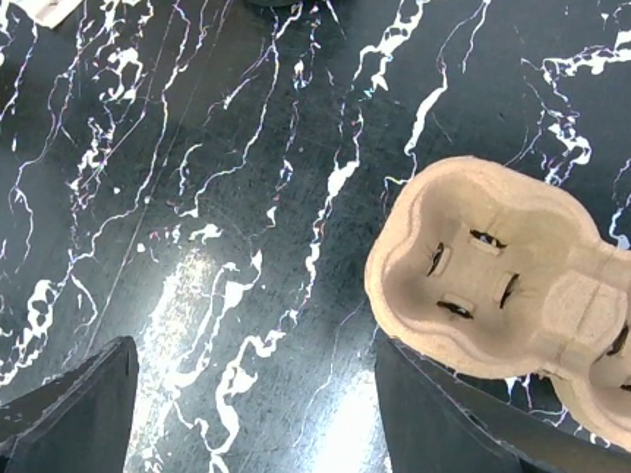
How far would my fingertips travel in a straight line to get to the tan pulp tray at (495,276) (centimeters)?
23 cm
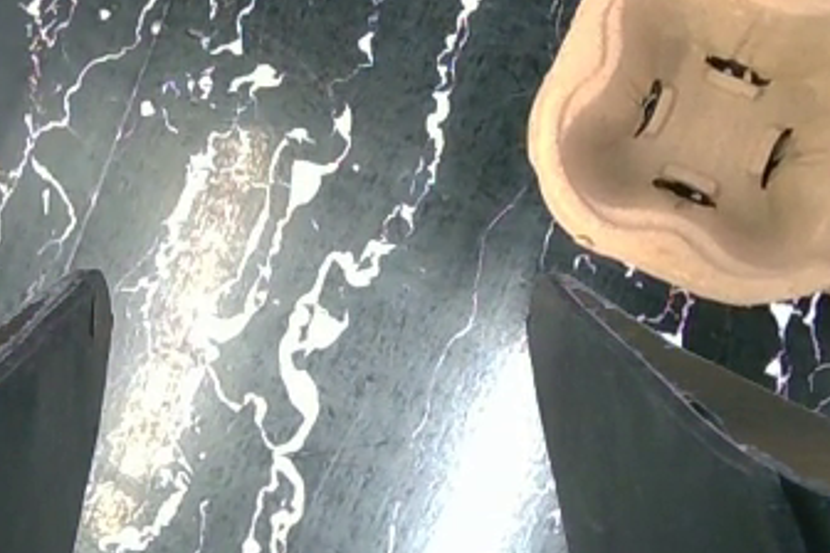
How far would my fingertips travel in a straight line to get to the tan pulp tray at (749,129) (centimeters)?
23 cm
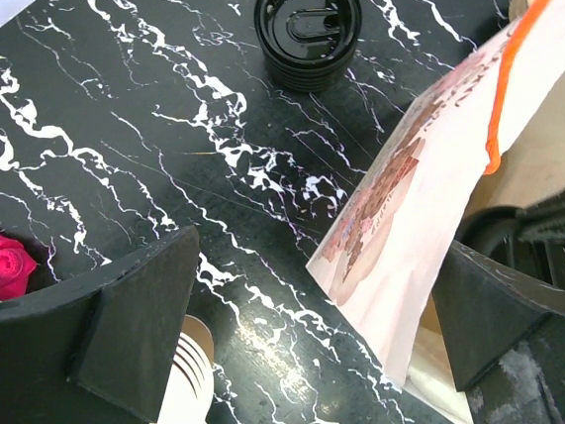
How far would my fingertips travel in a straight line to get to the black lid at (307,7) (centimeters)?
26 cm
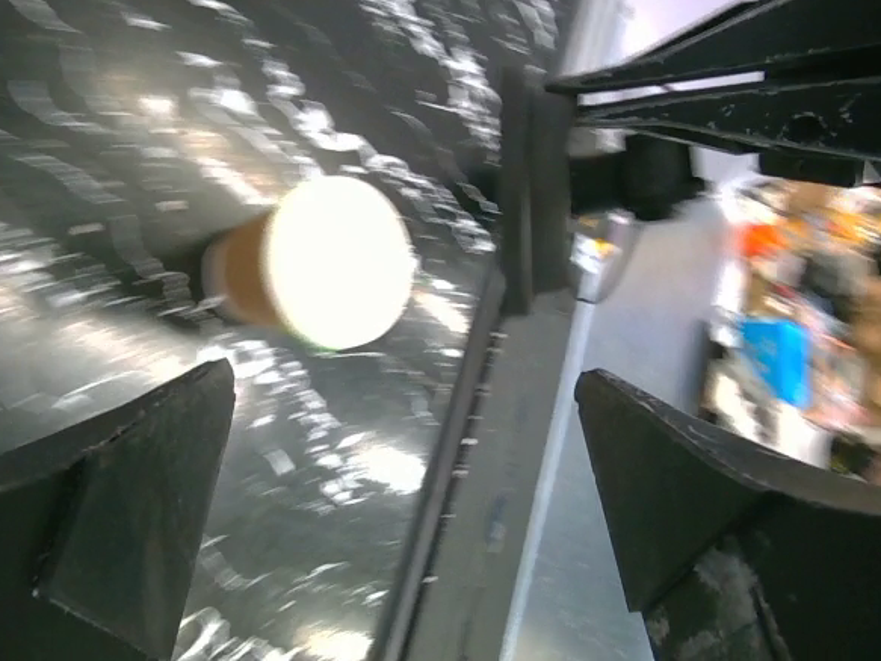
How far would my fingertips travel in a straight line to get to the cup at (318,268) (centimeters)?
16 cm
